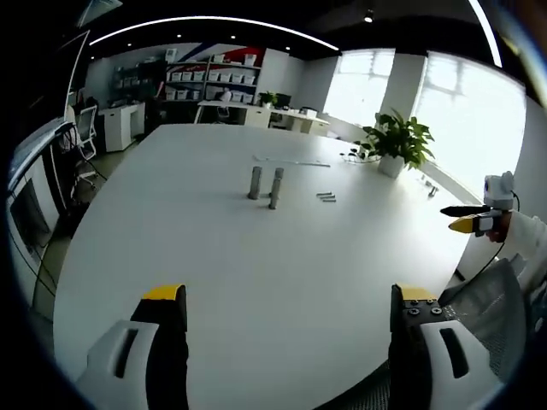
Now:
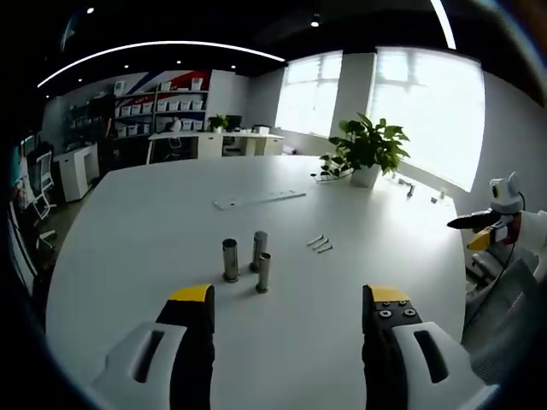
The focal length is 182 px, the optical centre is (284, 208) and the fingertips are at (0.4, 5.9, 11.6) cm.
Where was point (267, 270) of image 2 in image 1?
[277, 190]
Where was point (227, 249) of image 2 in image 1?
[255, 175]
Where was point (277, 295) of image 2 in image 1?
[281, 215]
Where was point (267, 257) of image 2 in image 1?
[279, 178]
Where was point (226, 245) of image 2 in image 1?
[254, 171]
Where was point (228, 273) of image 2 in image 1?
[252, 194]
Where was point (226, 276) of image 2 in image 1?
[249, 195]
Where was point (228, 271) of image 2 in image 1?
[252, 193]
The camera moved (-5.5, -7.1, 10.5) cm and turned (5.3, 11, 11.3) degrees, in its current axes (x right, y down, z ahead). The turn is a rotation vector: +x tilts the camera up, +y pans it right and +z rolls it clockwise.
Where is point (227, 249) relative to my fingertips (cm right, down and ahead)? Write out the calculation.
In image 1: (255, 175)
Lens distortion: too large to triangulate
Depth by eye ≈ 21.3 cm
Right of the camera ≈ -7.1 cm
Down from the camera ≈ 5.2 cm
Offset = (right, down, depth) - fingertips = (-7.1, 5.2, 21.3) - (0.4, 5.9, 11.6) = (-7.5, -0.7, 9.7) cm
Would the fingertips close on that exact spot? no
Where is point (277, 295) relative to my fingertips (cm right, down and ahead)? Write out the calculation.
In image 1: (281, 215)
Lens distortion: too large to triangulate
Depth by eye ≈ 22.9 cm
Right of the camera ≈ -1.0 cm
Down from the camera ≈ 12.1 cm
Offset = (right, down, depth) - fingertips = (-1.0, 12.1, 22.9) - (0.4, 5.9, 11.6) = (-1.4, 6.2, 11.3) cm
Would the fingertips close on that exact spot? no
